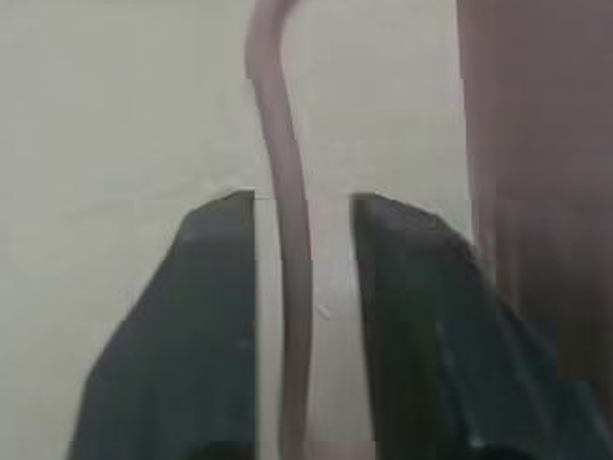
The picture puts pixel (76,436) at a depth of 6.1 cm.
From where the picture was taken, pixel (497,317) is about 7.1 cm away.
The camera sees pixel (483,208) at a depth of 9.9 cm.
In the real scene, pixel (180,240) and pixel (497,317) are separated by 3.3 cm, point to point.
distance from pixel (606,159) to pixel (76,436) is roughly 5.9 cm
Seen from the camera, pixel (606,159) lies at a depth of 8.0 cm.
